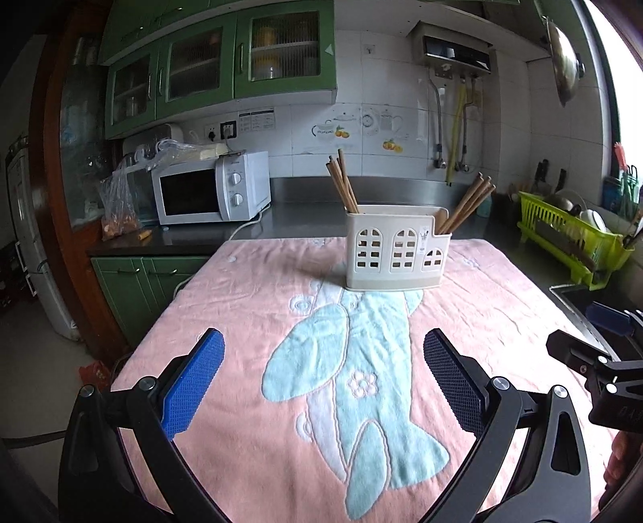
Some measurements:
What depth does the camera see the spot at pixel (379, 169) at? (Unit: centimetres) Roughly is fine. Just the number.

112

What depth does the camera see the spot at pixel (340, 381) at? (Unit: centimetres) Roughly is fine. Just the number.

28

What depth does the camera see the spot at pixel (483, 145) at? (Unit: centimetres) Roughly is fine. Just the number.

99

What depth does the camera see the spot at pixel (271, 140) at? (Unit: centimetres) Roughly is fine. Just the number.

106

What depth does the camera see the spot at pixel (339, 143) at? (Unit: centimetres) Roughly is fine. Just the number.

107

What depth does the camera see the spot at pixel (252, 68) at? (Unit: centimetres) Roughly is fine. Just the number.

69

